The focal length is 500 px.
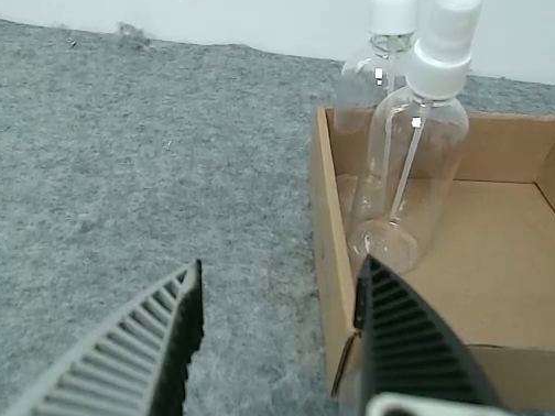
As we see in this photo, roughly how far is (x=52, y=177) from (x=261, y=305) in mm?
176

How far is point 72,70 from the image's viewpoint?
0.430 meters

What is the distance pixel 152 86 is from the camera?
0.422 meters

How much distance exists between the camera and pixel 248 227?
1.060ft

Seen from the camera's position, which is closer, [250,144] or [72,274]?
[72,274]

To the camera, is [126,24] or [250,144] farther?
[126,24]

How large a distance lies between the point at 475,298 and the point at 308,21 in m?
0.292

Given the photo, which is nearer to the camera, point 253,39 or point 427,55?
point 427,55

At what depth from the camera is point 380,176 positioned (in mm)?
277

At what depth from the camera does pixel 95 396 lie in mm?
80

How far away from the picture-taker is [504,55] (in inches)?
18.07

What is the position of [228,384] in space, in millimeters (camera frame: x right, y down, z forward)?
(-24, 88, 250)

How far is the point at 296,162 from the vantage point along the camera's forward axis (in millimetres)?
366

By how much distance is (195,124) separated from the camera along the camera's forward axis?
38.9 cm

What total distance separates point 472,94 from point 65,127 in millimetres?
352

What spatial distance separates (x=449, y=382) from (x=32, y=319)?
0.248 meters

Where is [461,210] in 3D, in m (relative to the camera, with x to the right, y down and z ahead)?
(0.123, 0.002, 0.338)
